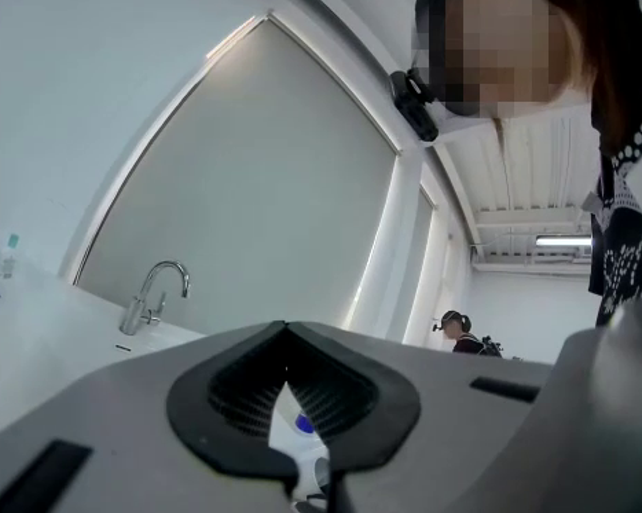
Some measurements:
measured depth of the surface at (433, 234) (inches) = 112.0
straight-line distance the surface at (190, 224) to the surface at (129, 384) (inches) = 35.9
the surface at (101, 180) camera depth (inches) = 15.2
sensor-to-surface at (222, 173) distance (inches) = 33.4
the surface at (223, 326) behind the surface at (129, 384) (depth) (inches) = 35.6
foreground pick, the surface at (414, 263) vs the surface at (190, 224) = surface at (190, 224)
